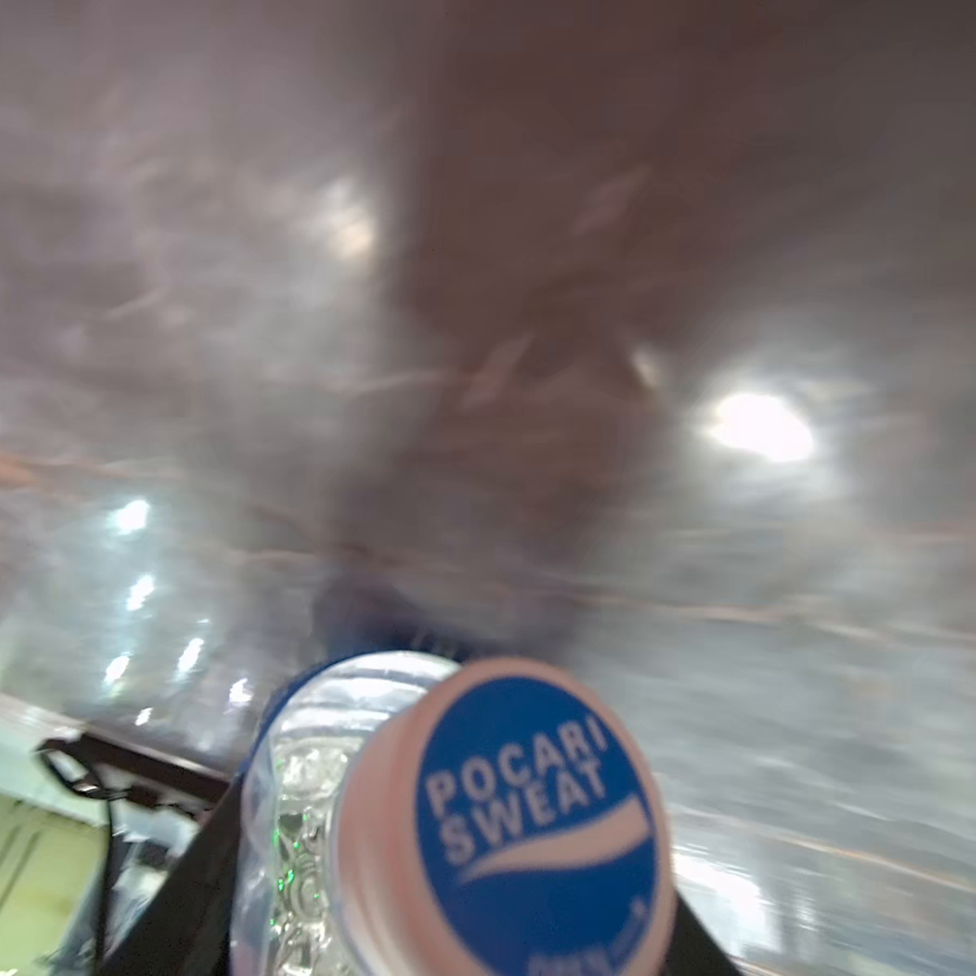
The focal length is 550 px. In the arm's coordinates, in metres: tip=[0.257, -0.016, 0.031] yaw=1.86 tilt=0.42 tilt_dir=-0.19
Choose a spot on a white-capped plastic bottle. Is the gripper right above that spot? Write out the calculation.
White-capped plastic bottle: at (431, 835)
Going straight down, the gripper lands at: (434, 665)
Error right in the image ≈ 0.005 m
Error up in the image ≈ 0.044 m (measured parallel to the ground, though from here the point appears below the landing spot)
Image right, in the arm's axes = (cos(yaw), sin(yaw)) = (cos(1.86), sin(1.86)) = (-0.285, 0.958)
Image up, in the arm's axes = (-sin(yaw), cos(yaw)) = (-0.958, -0.285)
Move = error right · image right + error up · image up = 0.005 · (-0.285, 0.958) + 0.044 · (-0.958, -0.285) = (-0.044, -0.008) m
Goal = tip + move = (0.257, -0.016) + (-0.044, -0.008) = (0.213, -0.024) m
Length of the move = √((-0.044)² + (-0.008)²) = 0.045 m
Lined up (within 0.02 m)? 0.045 ≥ 0.02, so no
